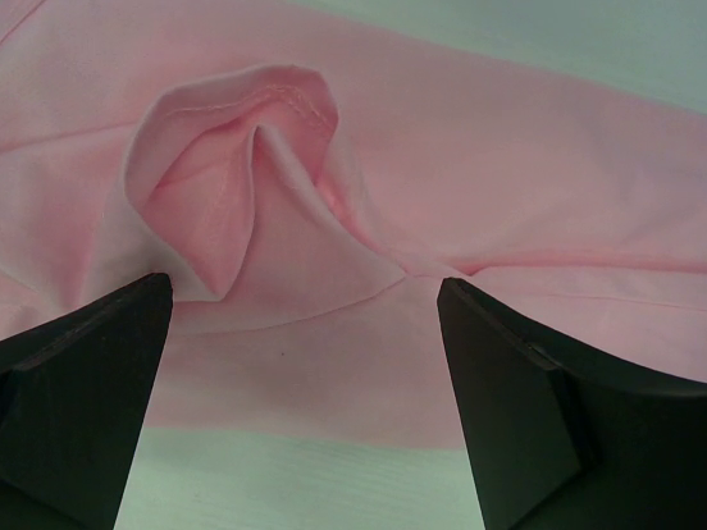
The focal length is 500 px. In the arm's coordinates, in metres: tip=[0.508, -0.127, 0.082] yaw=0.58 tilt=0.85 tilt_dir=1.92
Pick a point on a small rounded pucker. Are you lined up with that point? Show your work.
Small rounded pucker: at (238, 173)
Spot straight below the gripper: (282, 269)
Error right in the image ≈ -0.017 m
Error up in the image ≈ 0.035 m
Image right, in the arm's axes = (cos(yaw), sin(yaw)) = (cos(0.58), sin(0.58)) = (0.836, 0.548)
Image up, in the arm's axes = (-sin(yaw), cos(yaw)) = (-0.548, 0.836)
Move = error right · image right + error up · image up = -0.017 · (0.836, 0.548) + 0.035 · (-0.548, 0.836) = (-0.033, 0.020) m
Target = tip + move = (0.508, -0.127) + (-0.033, 0.020) = (0.475, -0.107) m
Length of the move = √((-0.033)² + 0.020²) = 0.039 m
Lined up (within 0.02 m)? 0.039 ≥ 0.02, so no
